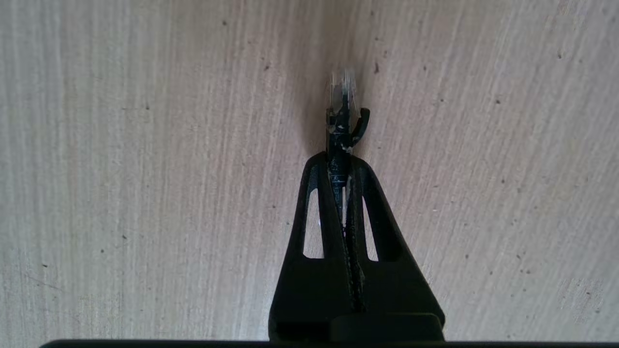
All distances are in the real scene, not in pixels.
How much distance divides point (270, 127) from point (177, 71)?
0.131ft

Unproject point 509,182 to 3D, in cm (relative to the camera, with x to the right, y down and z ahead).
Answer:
(8.6, 0.2, 13.3)

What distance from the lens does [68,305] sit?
0.15m

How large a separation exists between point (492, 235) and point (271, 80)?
118 mm

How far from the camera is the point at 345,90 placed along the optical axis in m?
0.12

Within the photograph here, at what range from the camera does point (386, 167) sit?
13.1 cm

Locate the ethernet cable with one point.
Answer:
[342, 116]

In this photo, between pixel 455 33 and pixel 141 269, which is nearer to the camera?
pixel 455 33

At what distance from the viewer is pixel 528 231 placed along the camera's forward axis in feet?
0.46

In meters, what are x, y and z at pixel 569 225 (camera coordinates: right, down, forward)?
(0.117, 0.021, 0.139)

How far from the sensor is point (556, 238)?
14.1 centimetres

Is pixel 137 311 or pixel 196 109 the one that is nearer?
pixel 196 109

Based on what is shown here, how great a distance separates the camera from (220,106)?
0.398ft

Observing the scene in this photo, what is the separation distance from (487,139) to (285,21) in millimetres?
92

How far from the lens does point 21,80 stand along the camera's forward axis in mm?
116

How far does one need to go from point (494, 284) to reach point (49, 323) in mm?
213

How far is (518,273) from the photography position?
0.15 m
